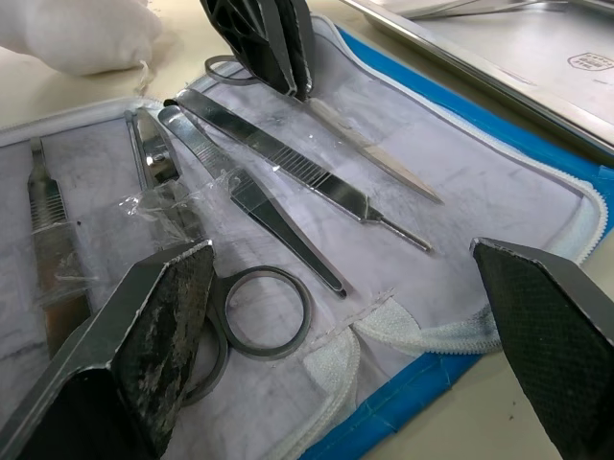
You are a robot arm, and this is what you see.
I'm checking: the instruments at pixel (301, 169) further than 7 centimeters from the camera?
yes
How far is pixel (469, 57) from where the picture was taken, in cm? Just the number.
16.5
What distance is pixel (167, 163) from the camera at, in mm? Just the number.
132
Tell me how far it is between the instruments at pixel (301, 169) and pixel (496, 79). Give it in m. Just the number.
0.093
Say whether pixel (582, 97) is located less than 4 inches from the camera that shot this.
no
